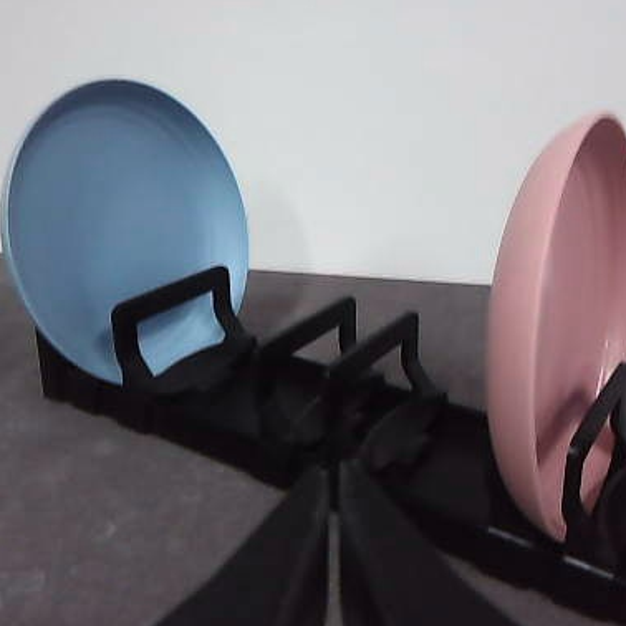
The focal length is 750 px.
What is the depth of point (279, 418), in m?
0.414
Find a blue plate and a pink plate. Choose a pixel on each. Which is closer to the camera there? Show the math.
Blue plate: at (126, 221), depth ≈ 50.7 cm
Pink plate: at (557, 315), depth ≈ 38.5 cm
Depths: 38.5 < 50.7
Closer: pink plate
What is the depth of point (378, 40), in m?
0.675
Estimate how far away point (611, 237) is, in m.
0.413
